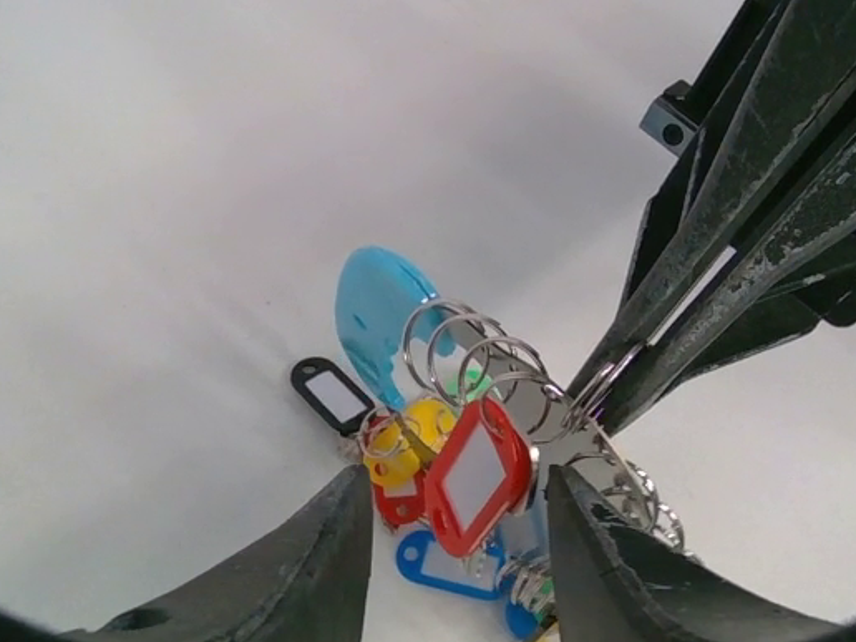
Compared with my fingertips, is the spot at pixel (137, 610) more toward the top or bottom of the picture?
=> Bottom.
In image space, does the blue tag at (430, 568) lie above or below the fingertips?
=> Below.
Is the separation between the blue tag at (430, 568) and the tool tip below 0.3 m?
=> Yes.
